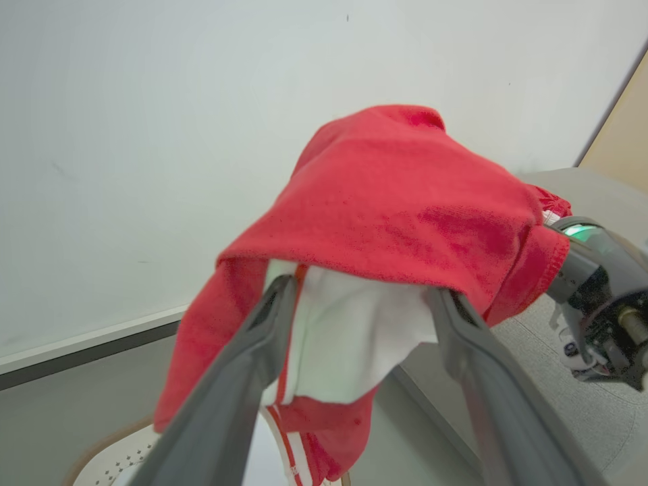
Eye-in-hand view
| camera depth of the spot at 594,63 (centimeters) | 105.4 |
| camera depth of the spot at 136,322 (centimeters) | 63.6 |
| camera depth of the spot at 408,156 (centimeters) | 11.8 |
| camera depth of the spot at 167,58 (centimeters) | 44.3 |
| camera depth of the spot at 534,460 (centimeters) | 5.1 |
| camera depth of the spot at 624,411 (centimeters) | 34.5 |
